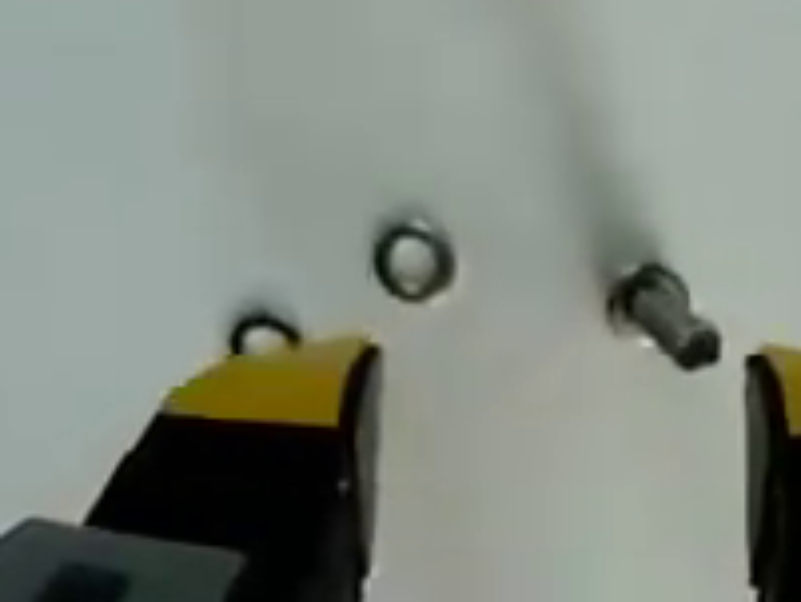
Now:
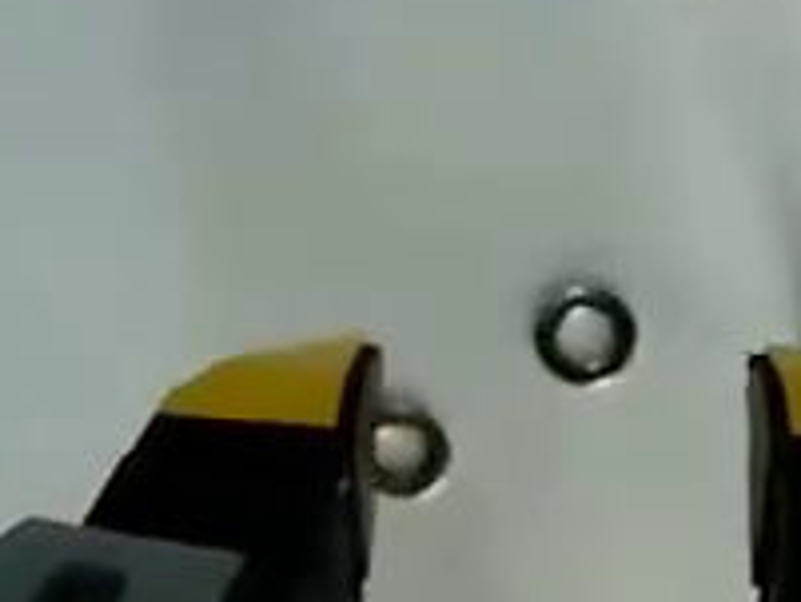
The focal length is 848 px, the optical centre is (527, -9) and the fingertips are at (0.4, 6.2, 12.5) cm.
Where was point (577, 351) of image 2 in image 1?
[405, 274]
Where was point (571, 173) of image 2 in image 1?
[404, 128]
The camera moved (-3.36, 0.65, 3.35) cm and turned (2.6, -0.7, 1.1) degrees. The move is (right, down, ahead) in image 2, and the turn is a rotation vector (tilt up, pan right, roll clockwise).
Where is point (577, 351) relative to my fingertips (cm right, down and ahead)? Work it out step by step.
Match in image 1: (405, 274)
Lens distortion: large, but it has little effect on this depth
With the camera's turn undone = (405, 274) rotated by (-2.6, 0.7, -1.1) degrees = (420, 319)
Disparity in x = 420 - 577 = -157 px
Pixels from centre = 420 - 527 = -107 px
Depth = (focal length * move right - pixels from centre * move ahead) / disparity = (848 * (-3.36) - (-107) * 3.35) / (-157) = (-2849.28 - (-358.45)) / (-157) = -2490.83 / (-157) = 15.9 cm
Right of the camera: about 1.0 cm
Down from the camera: about 7.2 cm
From the fingertips = (right, down, depth) - fingertips = (1.0, 7.2, 15.9) - (0.4, 6.2, 12.5) = (0.6, 1.0, 3.4) cm
Would closing now pinch that exact spot? no
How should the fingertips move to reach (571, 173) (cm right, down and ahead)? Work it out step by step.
Match in image 1: (404, 128)
Lens distortion: small
With the camera's turn undone = (404, 128) rotated by (-2.6, 0.7, -1.1) degrees = (417, 170)
Disparity in x = 417 - 571 = -154 px
Pixels from centre = 417 - 527 = -110 px
Depth = (focal length * move right - pixels from centre * move ahead) / disparity = (848 * (-3.36) - (-110) * 3.35) / (-154) = (-2849.28 - (-368.5)) / (-154) = -2480.78 / (-154) = 16.1 cm
Right of the camera = (x - centre x) * depth / focal length = (571 - 527) * 16.1 / 848 = 0.8 cm
Down from the camera = (y - centre y) * depth / focal length = (173 - (-9)) * 16.1 / 848 = 3.5 cm
From the fingertips = (right, down, depth) - fingertips = (0.8, 3.5, 16.1) - (0.4, 6.2, 12.5) = (0.4, -2.7, 3.6) cm
Would closing now pinch that exact spot? no
